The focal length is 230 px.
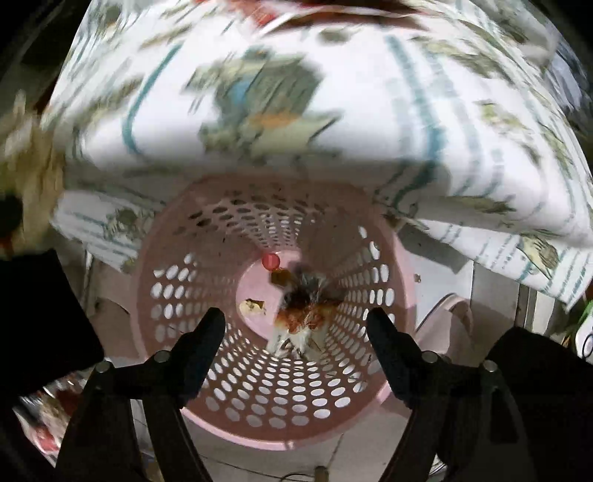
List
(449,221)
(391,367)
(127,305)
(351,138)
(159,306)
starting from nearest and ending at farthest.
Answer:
(351,138)
(391,367)
(449,221)
(159,306)
(127,305)

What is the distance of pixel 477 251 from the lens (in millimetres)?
138

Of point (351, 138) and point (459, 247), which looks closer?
point (351, 138)

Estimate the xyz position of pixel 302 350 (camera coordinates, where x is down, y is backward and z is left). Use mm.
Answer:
(156, -327, -10)

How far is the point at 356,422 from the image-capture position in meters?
0.140

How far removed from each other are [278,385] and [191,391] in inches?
8.06

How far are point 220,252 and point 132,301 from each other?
15.0 cm

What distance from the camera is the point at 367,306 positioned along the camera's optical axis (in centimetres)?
23.3

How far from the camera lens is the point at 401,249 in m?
0.164

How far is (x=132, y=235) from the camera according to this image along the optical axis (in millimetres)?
236

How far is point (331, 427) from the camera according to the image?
143 millimetres

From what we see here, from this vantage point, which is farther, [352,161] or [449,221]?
[449,221]

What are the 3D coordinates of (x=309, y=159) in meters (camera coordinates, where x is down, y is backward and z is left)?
(-0.028, -0.066, -0.004)

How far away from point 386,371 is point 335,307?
10.20 inches

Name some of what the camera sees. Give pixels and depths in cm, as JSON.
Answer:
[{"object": "brown-and-white wrapper", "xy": [304, 308], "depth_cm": 33.4}, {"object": "basket", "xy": [400, 260], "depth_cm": 16.3}, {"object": "pale scrap", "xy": [252, 306], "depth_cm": 36.1}, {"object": "small red cap", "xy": [271, 261], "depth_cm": 36.3}]

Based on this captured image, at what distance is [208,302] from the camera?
293mm

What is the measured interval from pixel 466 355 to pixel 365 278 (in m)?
0.270

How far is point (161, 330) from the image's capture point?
186 mm
